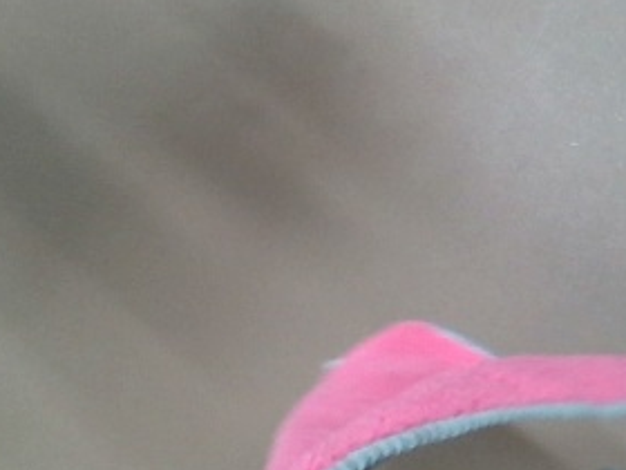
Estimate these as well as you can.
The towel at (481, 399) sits 18.4 cm from the camera.
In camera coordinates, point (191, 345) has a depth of 58.2 cm.
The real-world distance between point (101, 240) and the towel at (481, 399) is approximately 46.3 cm.
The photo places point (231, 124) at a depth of 58.6 cm.
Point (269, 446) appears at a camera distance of 55.9 cm.
